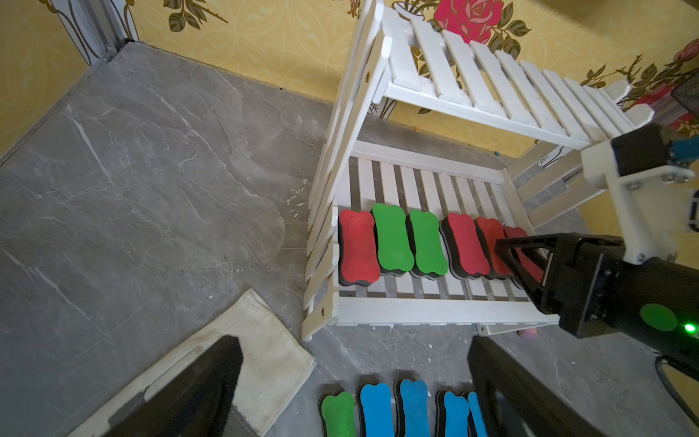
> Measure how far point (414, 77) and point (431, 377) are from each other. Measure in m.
Estimated: 0.361 m.
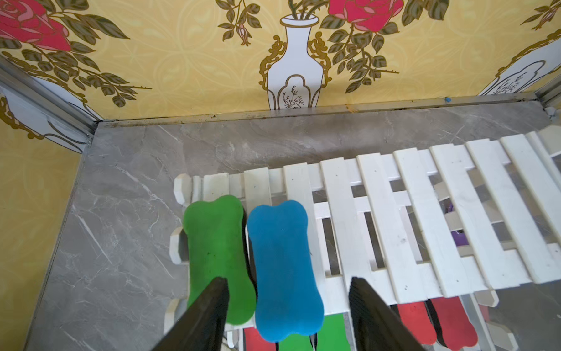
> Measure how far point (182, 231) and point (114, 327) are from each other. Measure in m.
Estimated: 0.400 m.
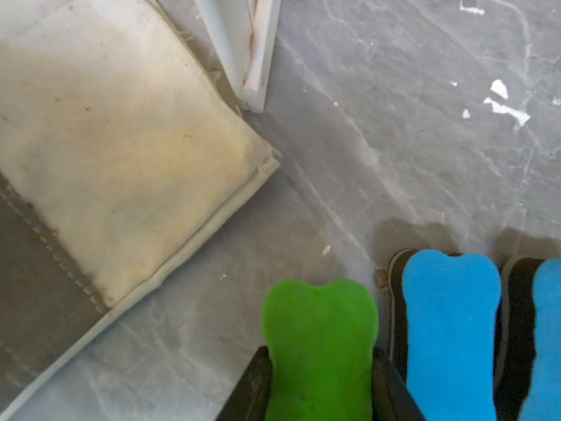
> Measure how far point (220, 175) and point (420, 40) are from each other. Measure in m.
Estimated: 0.112 m.
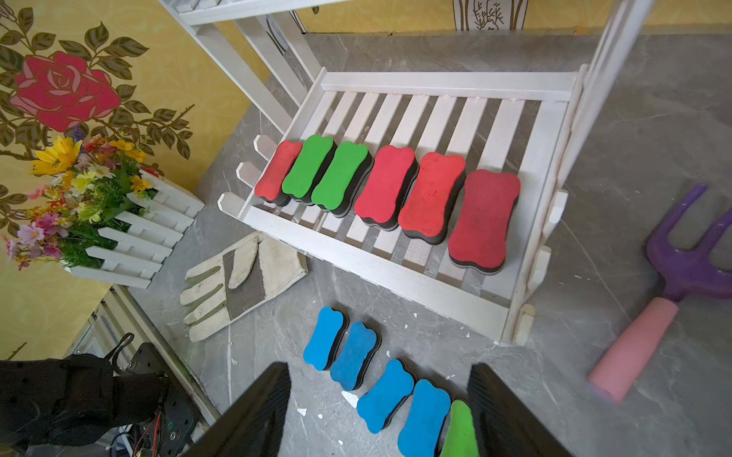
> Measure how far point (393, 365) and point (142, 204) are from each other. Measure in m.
Estimated: 0.523 m.
